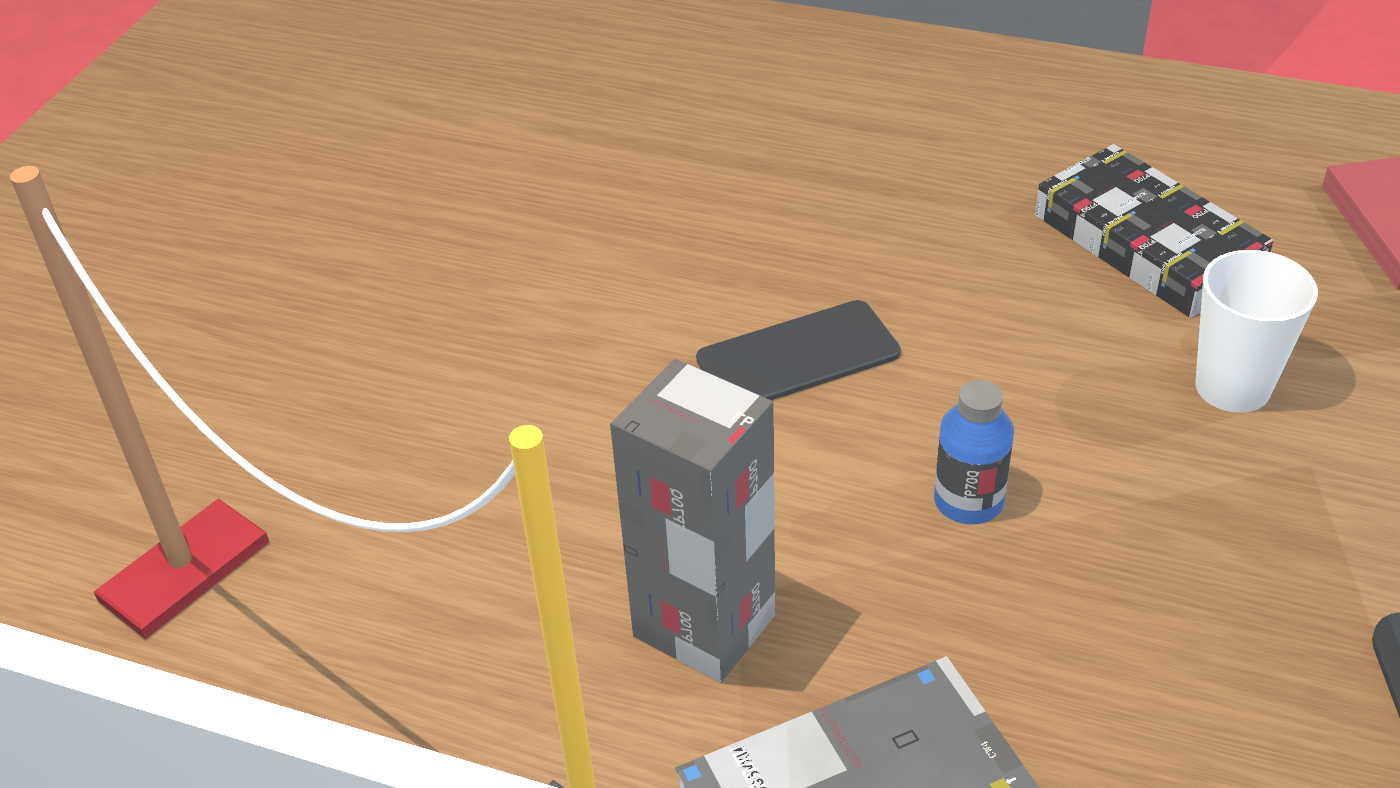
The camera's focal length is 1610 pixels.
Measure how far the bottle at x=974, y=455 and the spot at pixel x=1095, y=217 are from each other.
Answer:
1 foot
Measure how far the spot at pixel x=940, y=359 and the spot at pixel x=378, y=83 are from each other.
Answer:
2 feet
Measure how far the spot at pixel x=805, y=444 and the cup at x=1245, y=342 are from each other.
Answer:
1 foot
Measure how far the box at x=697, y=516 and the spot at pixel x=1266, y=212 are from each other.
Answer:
2 feet
